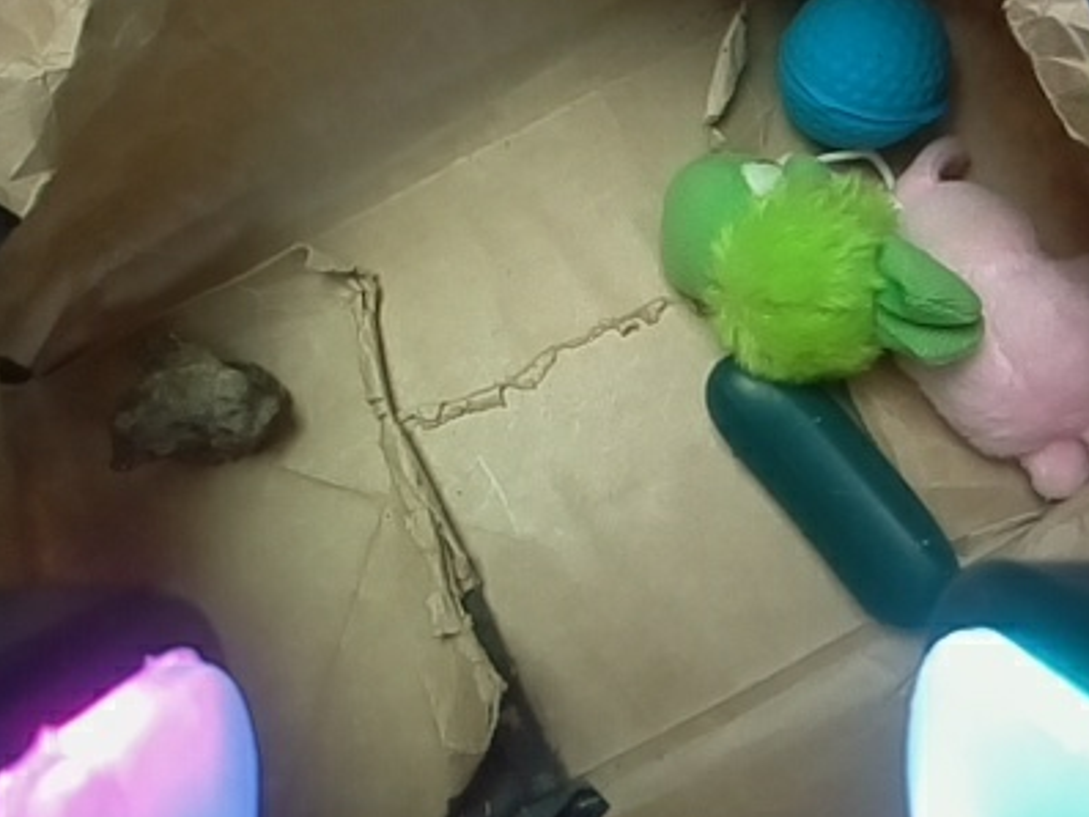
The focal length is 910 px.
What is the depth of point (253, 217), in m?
0.245
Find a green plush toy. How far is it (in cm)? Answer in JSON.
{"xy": [802, 272], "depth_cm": 18.0}
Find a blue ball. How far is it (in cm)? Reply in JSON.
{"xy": [862, 53], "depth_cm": 20.4}
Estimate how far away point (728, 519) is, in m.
0.216
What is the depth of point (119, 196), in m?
0.220
